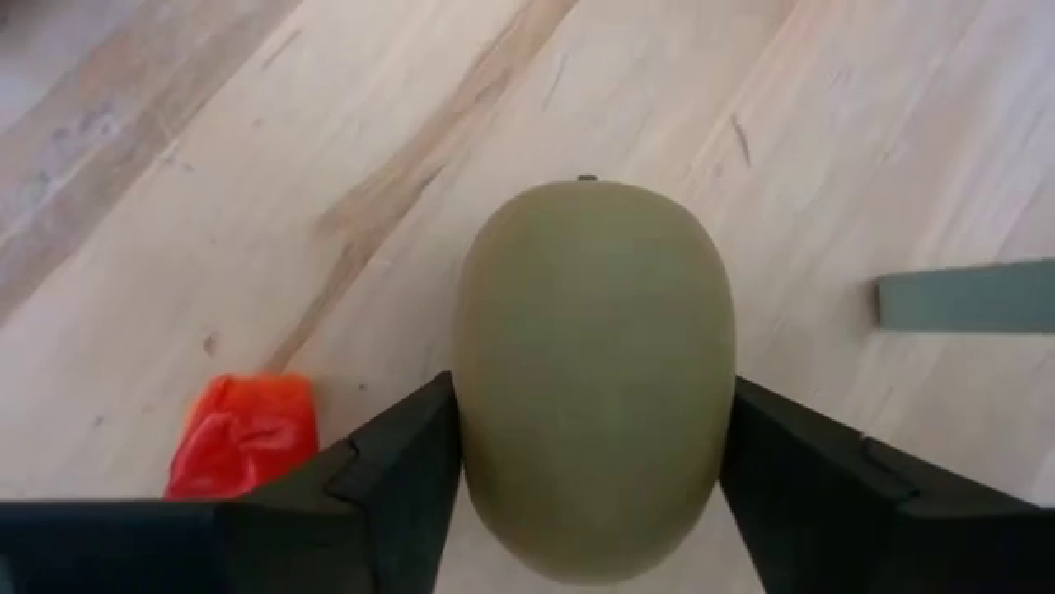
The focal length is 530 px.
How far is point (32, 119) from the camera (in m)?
0.110
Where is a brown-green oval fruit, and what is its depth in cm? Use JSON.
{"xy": [595, 339], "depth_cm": 8.3}
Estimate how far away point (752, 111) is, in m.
0.146
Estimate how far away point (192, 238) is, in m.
0.115
